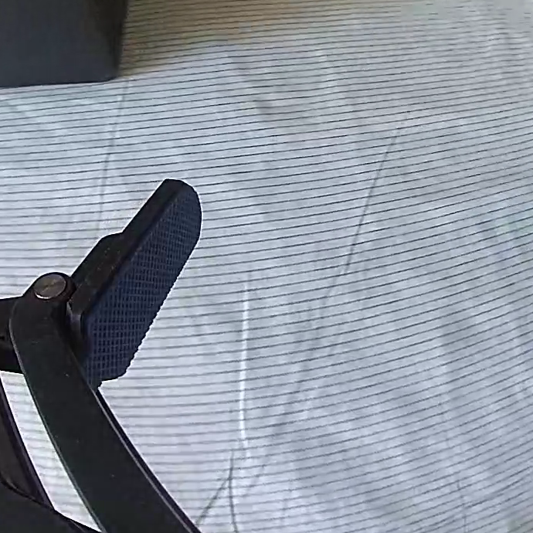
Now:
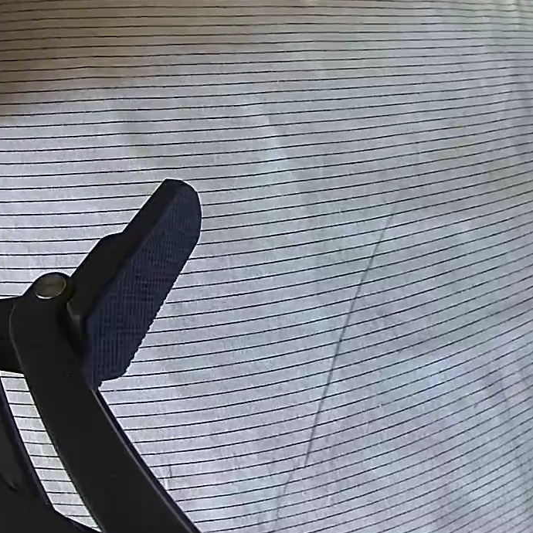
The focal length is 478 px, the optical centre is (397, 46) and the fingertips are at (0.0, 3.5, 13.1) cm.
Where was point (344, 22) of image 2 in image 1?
[377, 1]
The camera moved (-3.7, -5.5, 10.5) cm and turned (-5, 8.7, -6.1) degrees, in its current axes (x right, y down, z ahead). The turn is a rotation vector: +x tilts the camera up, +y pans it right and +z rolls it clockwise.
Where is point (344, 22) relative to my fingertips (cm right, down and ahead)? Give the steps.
Same point in image 1: (377, 1)
Lens distortion: small
Corrected for the turn = (377, 1) rotated by (5, -8.7, 6.1) degrees = (310, -49)
Disparity in y = -49 − 22 = -71 px
Pixels from centre = -49 − 46 = -95 px
Depth = (focal length × move down − pixels from centre × move ahead) ÷ disparity = (478 × (-5.5) − (-95) × 10.5) ÷ (-71) = (-2629 − (-997.5)) ÷ (-71) = -1631.5 ÷ (-71) = 23.0 cm
Right of the camera = (x − centre x) × depth ÷ focal length = (344 − 397) × 23.0 ÷ 478 = -2.6 cm
Down from the camera = (y − centre y) × depth ÷ focal length = (22 − 46) × 23.0 ÷ 478 = -1.2 cm
Offset = (right, down, depth) − fingertips = (-2.6, -1.2, 23.0) − (0.0, 3.5, 13.1) = (-2.6, -4.7, 9.9) cm
If I closed now, would that point be between the fingertips? no
